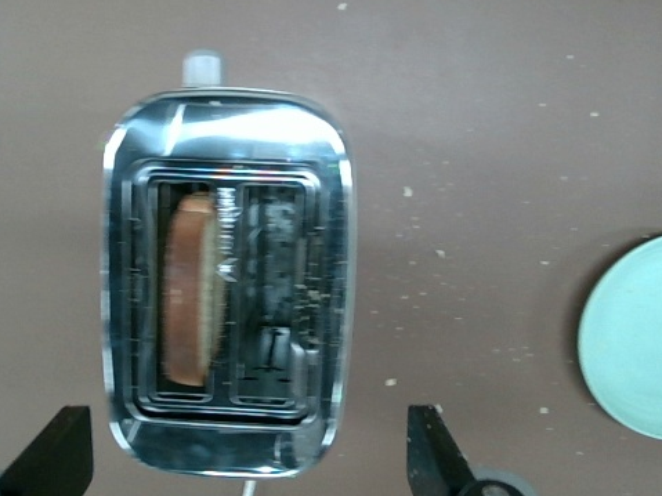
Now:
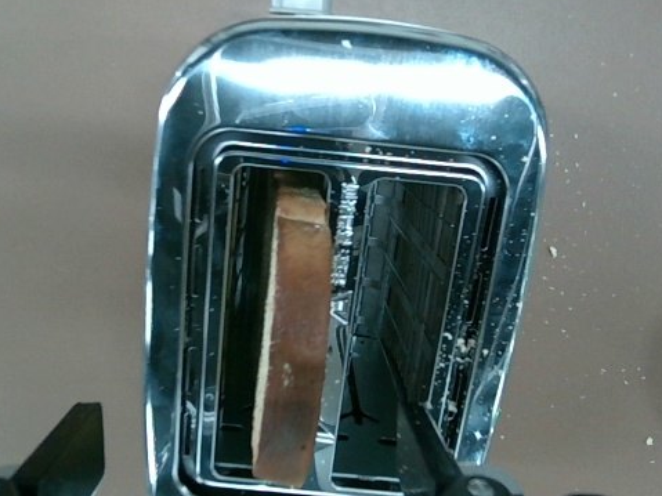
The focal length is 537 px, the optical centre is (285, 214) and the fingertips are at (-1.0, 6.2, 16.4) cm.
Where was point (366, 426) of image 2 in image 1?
[273, 373]
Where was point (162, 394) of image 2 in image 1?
[115, 338]
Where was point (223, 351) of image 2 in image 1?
[155, 307]
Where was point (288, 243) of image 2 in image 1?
[180, 221]
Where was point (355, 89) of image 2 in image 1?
[223, 129]
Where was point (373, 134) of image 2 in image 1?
[236, 156]
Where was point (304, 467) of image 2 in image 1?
[199, 369]
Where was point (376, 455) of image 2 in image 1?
[275, 387]
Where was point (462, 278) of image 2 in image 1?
[306, 247]
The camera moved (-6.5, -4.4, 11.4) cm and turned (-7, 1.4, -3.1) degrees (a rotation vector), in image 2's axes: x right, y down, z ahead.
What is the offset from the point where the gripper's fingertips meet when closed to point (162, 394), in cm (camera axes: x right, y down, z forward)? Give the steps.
Same point in image 1: (115, 338)
Lens distortion: small
Without the rotation = (115, 338) rotated by (7, -1.4, 3.1) degrees = (99, 262)
Shift in y = 262 - 394 = -132 px
Pixels from centre = 262 - 214 = 48 px
Depth = (focal length * move down - pixels from centre * move ahead) / shift = (537 * (-4.4) - 48 * 11.4) / (-132) = (-2362.8 - 547.2) / (-132) = -2910 / (-132) = 22.0 cm
Right of the camera = (x - centre x) * depth / focal length = (162 - 285) * 22.0 / 537 = -5.0 cm
Down from the camera = (y - centre y) * depth / focal length = (394 - 214) * 22.0 / 537 = 7.4 cm
From the fingertips = (right, down, depth) - fingertips = (-5.0, 7.4, 22.0) - (-1.0, 6.2, 16.4) = (-4.0, 1.2, 5.6) cm
Between the fingers? no
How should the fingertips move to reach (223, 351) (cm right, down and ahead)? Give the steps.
Same point in image 1: (155, 307)
Lens distortion: small
Without the rotation = (155, 307) rotated by (7, -1.4, 3.1) degrees = (140, 233)
Shift in y = 233 - 351 = -118 px
Pixels from centre = 233 - 214 = 19 px
Depth = (focal length * move down - pixels from centre * move ahead) / shift = (537 * (-4.4) - 19 * 11.4) / (-118) = (-2362.8 - 216.6) / (-118) = -2579.4 / (-118) = 21.9 cm
Right of the camera = (x - centre x) * depth / focal length = (223 - 285) * 21.9 / 537 = -2.5 cm
Down from the camera = (y - centre y) * depth / focal length = (351 - 214) * 21.9 / 537 = 5.6 cm
From the fingertips = (right, down, depth) - fingertips = (-2.5, 5.6, 21.9) - (-1.0, 6.2, 16.4) = (-1.5, -0.6, 5.5) cm
Between the fingers? no
